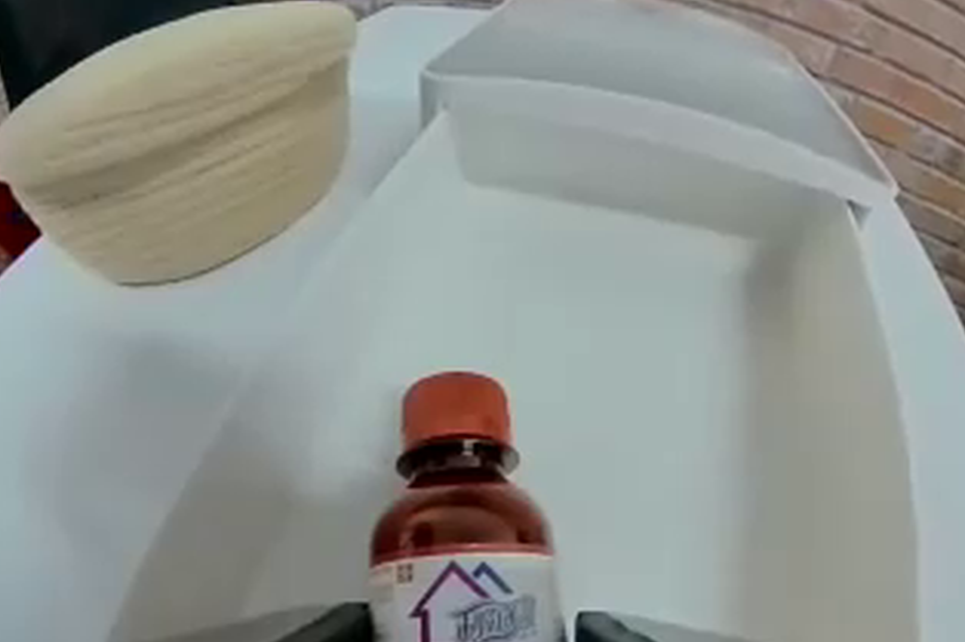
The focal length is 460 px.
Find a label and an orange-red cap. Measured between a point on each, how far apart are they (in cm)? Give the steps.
Label: at (462, 622), depth ≈ 8.6 cm
Orange-red cap: at (456, 413), depth ≈ 10.8 cm
Difference in the image plane ≈ 4.0 cm
Depth difference = 10.8 − 8.6 = 2.2 cm
Total distance = √(difference in the image plane² + depth difference²) = √(4.0² + 2.2²) = 4.6 cm
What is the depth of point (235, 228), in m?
0.21
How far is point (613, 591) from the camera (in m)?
0.12
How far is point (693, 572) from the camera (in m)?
0.13
